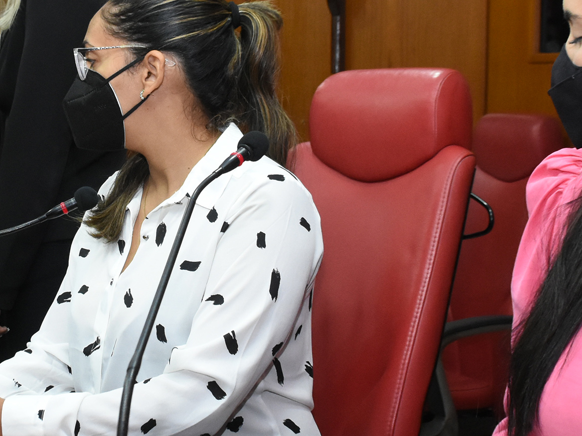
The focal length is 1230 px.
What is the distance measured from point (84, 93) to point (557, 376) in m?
0.80

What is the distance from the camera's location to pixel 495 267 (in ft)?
10.2

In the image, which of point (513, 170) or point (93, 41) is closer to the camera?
point (93, 41)

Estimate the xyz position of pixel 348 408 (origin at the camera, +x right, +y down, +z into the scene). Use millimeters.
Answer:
(77, 257, 1673)

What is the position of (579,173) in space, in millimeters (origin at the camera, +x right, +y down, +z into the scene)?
(318, -50, 1388)

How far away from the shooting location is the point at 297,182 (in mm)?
1598

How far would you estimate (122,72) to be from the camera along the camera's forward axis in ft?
5.52

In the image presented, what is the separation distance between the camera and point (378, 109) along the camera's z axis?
1800 millimetres

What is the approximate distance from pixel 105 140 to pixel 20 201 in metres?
0.40

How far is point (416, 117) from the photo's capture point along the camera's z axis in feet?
5.74

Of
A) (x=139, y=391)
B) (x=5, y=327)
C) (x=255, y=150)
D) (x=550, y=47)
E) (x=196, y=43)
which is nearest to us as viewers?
(x=255, y=150)

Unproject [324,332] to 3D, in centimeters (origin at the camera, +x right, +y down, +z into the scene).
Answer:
(5, 16, 174)

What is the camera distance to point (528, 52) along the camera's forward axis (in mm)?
4379

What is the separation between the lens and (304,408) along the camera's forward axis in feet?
5.24

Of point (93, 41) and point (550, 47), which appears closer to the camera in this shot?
point (93, 41)

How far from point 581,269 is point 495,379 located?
1691 mm

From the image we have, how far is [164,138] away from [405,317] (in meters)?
0.41

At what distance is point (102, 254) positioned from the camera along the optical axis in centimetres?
173

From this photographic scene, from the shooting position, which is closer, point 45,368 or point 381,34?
point 45,368

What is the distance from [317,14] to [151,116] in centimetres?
334

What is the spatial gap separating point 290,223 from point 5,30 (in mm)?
922

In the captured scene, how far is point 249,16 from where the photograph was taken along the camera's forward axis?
6.02ft

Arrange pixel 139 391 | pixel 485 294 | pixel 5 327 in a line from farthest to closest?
pixel 485 294 > pixel 5 327 > pixel 139 391
